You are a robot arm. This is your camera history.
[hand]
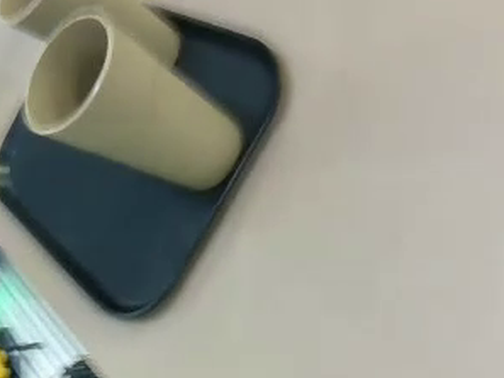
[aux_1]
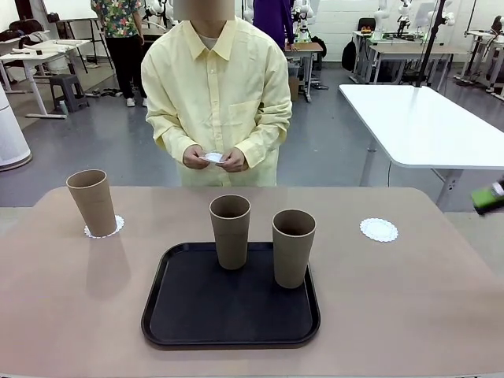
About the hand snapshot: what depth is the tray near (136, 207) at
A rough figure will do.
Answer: 538 millimeters
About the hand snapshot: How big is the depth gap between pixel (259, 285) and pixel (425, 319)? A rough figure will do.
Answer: 74 millimeters
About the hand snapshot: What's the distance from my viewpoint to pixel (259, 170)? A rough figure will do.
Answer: 478 millimeters
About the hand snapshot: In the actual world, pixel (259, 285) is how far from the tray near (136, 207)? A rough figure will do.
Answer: 152 millimeters
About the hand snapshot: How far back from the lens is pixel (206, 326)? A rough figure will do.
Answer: 459 millimeters
